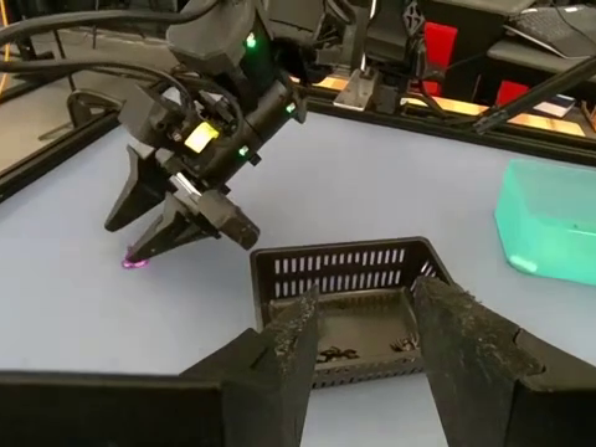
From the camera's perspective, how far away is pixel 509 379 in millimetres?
58

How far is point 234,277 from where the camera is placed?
1.225ft

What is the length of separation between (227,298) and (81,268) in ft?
0.45

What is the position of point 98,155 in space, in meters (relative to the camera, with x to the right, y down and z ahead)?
(-0.250, -0.085, 0.521)

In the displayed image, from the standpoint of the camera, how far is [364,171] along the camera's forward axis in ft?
1.73

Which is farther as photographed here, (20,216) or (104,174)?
(104,174)

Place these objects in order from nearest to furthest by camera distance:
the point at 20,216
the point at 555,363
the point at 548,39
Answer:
the point at 555,363
the point at 20,216
the point at 548,39

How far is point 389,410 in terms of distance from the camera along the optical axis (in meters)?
0.28

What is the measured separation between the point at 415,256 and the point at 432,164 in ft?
0.81

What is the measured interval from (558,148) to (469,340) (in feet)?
2.17

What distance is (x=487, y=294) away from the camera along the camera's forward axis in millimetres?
371

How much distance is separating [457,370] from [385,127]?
59.4 cm

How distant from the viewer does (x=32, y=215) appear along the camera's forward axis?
1.393ft

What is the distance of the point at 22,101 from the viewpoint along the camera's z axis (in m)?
2.54

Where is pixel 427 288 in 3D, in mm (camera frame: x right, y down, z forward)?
(32, 16, 96)

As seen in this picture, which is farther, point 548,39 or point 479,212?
point 548,39

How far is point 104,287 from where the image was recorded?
1.170 ft

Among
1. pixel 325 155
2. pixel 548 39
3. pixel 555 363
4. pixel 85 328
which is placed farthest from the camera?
pixel 548 39

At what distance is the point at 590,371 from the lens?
0.06 meters

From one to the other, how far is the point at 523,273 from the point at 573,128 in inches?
16.90

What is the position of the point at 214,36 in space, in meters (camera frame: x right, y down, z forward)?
(-0.059, -0.134, 0.291)

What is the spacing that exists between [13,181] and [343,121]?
440 mm
